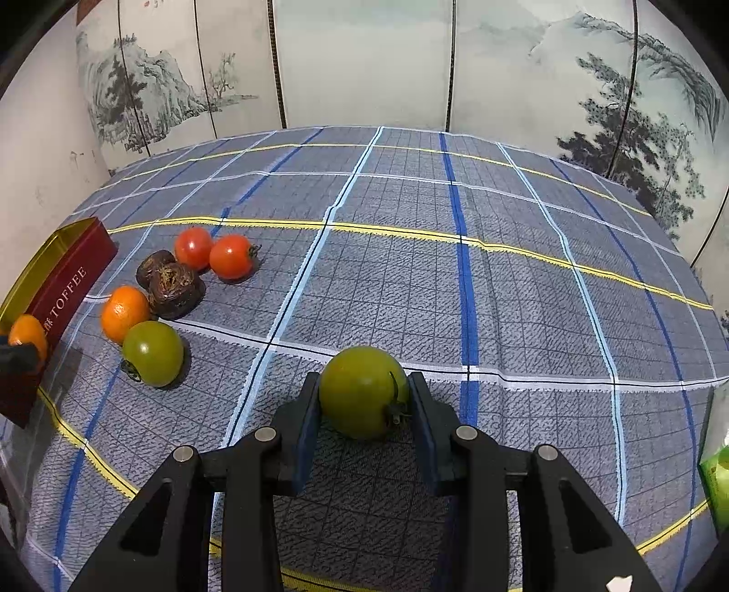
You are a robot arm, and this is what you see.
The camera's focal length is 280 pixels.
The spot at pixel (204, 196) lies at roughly 0.27 m from the camera.
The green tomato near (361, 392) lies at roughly 0.09 m from the camera.
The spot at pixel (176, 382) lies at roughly 0.13 m from the camera.
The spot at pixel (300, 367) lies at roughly 0.13 m from the camera.
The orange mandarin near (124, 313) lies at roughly 0.13 m from the camera.
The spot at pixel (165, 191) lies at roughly 0.31 m from the camera.
